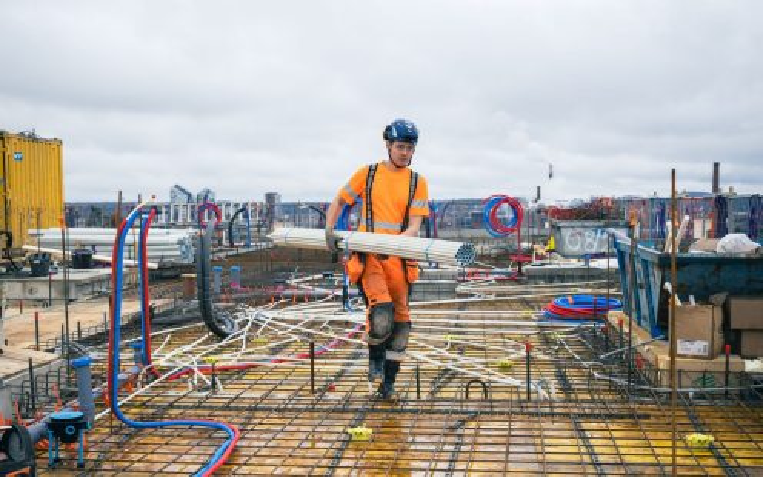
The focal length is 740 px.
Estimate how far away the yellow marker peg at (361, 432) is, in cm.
425.8
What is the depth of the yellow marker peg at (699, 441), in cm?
403.5
